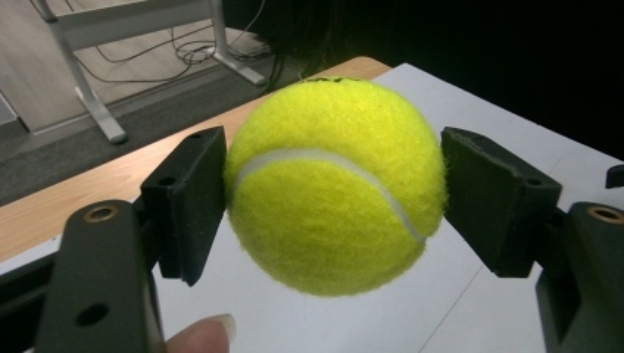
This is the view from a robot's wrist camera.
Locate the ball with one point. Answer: (334, 183)
